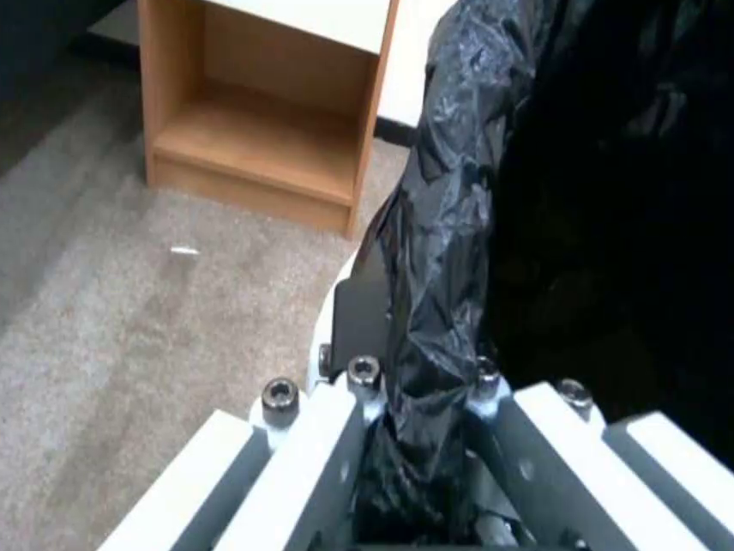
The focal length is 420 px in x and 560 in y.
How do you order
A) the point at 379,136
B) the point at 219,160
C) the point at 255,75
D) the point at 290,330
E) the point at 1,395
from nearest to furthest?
the point at 1,395
the point at 290,330
the point at 219,160
the point at 255,75
the point at 379,136

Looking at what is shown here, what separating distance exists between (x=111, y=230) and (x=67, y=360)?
21.0cm

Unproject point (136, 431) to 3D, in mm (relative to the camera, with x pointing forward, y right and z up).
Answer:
(485, -271, -137)

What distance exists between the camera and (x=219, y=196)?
781 mm

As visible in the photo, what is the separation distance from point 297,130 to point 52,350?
538 mm

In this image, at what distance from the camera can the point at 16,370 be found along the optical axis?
1.606ft

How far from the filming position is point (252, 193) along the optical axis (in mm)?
778

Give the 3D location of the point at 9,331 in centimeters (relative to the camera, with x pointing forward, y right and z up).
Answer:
(51.7, -45.5, -5.3)

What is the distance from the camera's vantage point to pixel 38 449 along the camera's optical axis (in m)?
0.443

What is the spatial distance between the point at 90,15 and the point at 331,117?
48.6cm

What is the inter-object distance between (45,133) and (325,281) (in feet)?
1.917

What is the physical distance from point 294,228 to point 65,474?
462mm

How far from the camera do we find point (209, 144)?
772 millimetres

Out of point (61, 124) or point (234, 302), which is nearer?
point (234, 302)

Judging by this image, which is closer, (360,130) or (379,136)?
(360,130)

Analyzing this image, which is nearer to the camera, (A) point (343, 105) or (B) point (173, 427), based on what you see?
(B) point (173, 427)

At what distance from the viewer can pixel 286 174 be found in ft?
2.527

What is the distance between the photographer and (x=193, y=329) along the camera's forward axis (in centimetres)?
59.4

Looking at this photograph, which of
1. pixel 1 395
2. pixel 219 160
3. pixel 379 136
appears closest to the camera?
pixel 1 395

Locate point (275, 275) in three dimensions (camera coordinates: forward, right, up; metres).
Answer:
(0.708, -0.155, 0.001)

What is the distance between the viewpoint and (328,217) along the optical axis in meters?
0.802

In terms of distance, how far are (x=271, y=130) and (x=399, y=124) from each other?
37.6 centimetres

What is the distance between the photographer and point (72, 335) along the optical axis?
537 mm
